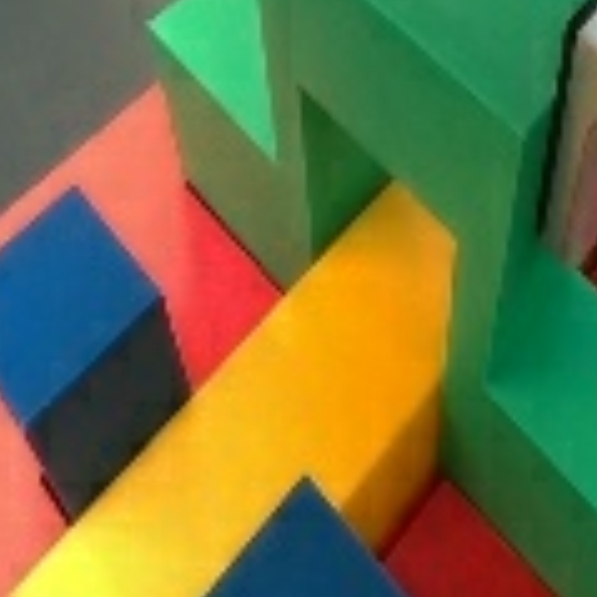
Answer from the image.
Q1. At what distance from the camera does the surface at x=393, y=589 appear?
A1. 11.9 cm.

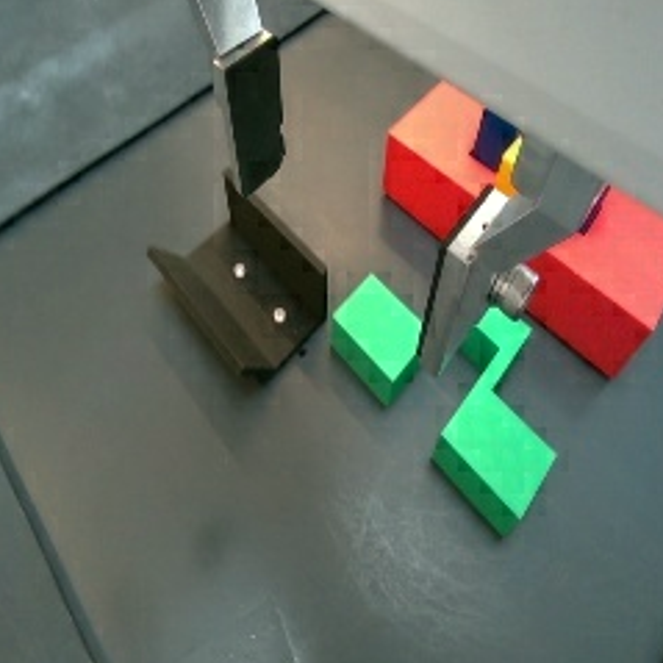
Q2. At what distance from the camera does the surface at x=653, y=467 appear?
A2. 31.0 cm.

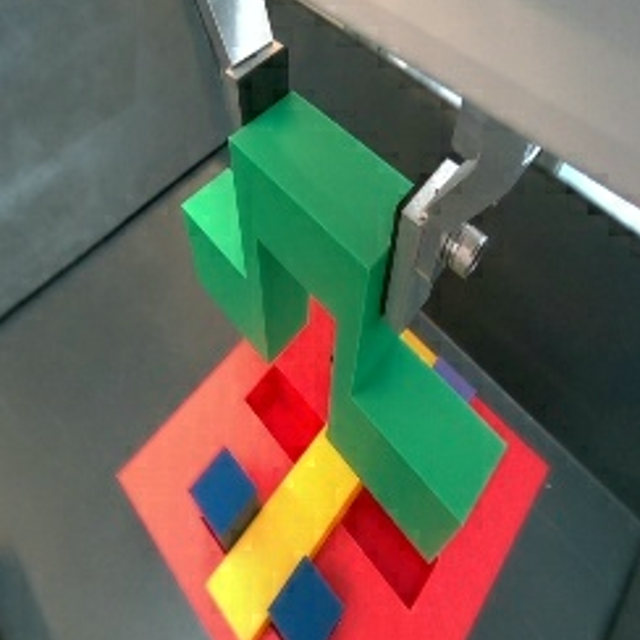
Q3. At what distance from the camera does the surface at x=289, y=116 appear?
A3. 14.8 cm.

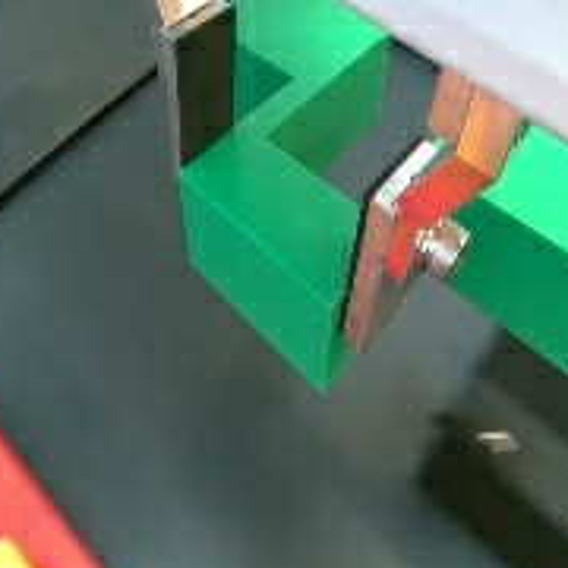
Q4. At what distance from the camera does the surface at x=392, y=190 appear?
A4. 12.3 cm.

